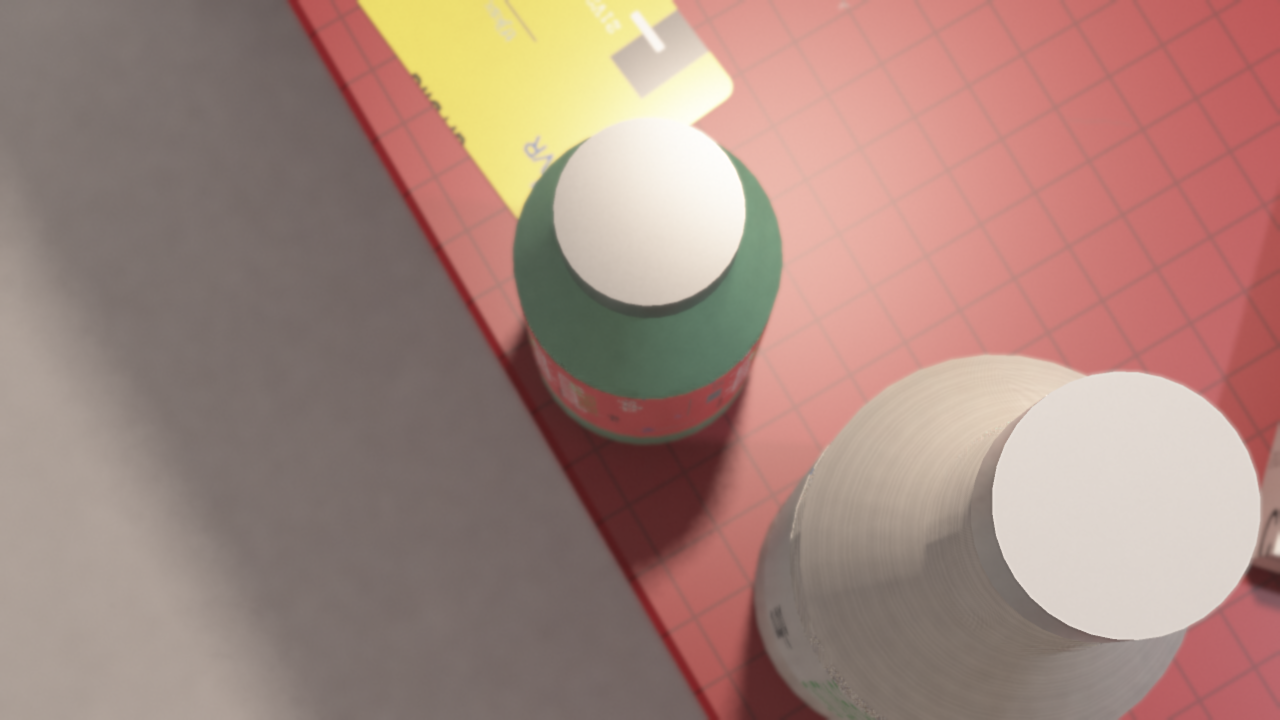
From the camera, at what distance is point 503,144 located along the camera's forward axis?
20.04 inches

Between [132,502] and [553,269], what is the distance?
770mm

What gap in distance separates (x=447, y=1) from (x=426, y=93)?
0.81 inches

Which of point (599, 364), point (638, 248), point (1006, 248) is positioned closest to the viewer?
point (638, 248)

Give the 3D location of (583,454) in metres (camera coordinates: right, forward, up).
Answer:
(-0.012, 0.501, -0.020)

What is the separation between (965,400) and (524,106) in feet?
0.634

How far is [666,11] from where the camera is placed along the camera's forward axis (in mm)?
513

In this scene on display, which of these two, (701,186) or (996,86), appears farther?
(996,86)

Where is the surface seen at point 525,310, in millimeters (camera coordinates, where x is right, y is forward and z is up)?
(-20, 414, 9)

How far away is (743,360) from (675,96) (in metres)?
0.100

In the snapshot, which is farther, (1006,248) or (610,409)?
(1006,248)

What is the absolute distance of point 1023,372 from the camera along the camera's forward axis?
0.352 m

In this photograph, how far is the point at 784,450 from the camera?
0.501 m

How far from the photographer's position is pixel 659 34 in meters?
0.512

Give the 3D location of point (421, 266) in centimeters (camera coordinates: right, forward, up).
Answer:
(-10.4, 114.6, 4.5)

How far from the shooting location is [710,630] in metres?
0.496

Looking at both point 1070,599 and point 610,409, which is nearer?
point 1070,599

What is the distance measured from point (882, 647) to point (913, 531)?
0.082 ft

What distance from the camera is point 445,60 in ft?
1.678

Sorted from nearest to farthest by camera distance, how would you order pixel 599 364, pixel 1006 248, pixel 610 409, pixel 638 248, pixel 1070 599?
pixel 1070 599 < pixel 638 248 < pixel 599 364 < pixel 610 409 < pixel 1006 248

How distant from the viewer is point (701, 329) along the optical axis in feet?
1.309

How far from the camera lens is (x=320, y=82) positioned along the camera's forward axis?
3.800 feet

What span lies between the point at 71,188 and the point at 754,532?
2.380ft
